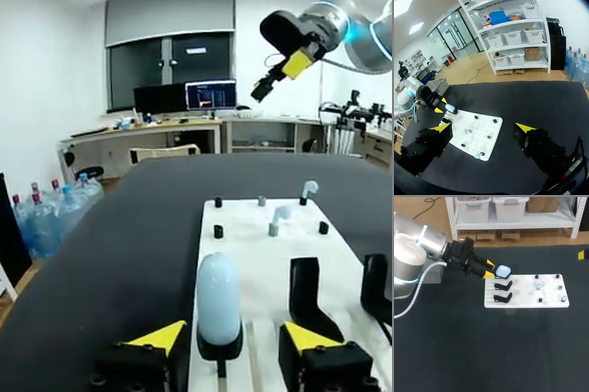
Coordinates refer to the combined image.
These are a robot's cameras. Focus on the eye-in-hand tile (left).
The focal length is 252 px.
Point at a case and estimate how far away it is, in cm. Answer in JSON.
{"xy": [218, 294], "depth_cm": 12.5}
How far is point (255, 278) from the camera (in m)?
0.212
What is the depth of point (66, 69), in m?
1.816
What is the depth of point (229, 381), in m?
0.126
